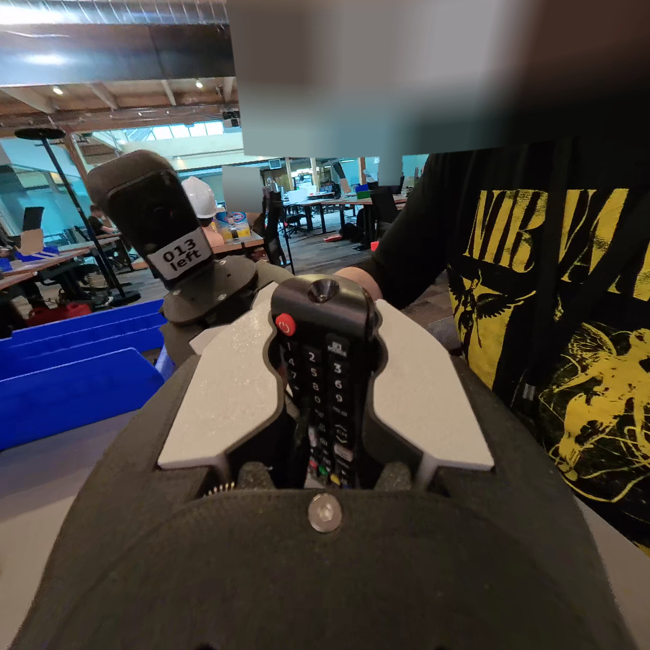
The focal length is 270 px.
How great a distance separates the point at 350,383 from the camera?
0.105m

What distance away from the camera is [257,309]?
0.116m

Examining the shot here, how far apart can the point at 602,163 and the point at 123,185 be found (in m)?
0.305

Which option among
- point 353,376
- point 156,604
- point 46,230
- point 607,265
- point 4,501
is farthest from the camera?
point 46,230

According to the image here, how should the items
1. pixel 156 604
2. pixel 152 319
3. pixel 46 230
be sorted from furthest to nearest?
pixel 46 230 > pixel 152 319 > pixel 156 604

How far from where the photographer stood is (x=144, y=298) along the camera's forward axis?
12.272ft

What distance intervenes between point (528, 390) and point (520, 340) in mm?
49

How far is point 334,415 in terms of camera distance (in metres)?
0.117

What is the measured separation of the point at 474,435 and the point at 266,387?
5.5 cm

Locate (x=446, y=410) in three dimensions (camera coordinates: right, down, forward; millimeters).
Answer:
(32, 23, 72)

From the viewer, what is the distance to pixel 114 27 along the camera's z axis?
2885mm

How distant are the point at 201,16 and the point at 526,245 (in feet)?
13.397

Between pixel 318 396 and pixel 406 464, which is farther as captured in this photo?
pixel 318 396

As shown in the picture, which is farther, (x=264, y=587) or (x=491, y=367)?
(x=491, y=367)

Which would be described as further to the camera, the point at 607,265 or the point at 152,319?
the point at 152,319

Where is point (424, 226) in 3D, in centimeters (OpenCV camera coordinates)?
(13.5, -13.5, 37.4)

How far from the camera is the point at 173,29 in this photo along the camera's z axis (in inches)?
119.15

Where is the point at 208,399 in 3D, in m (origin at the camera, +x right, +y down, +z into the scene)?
(-0.032, 0.021, 0.076)

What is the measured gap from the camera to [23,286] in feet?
7.512

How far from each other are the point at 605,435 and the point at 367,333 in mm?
247

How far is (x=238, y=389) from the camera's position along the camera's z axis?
0.079 metres

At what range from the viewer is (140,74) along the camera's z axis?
3.108 meters

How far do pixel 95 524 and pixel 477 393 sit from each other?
9.1cm
